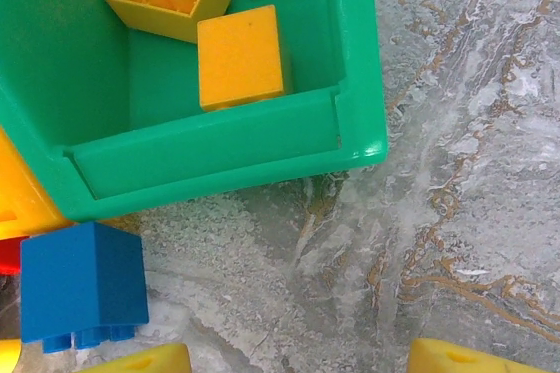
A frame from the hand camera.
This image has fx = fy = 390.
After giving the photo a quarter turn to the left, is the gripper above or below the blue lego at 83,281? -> Above
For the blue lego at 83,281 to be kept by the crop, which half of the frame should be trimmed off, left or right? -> Right
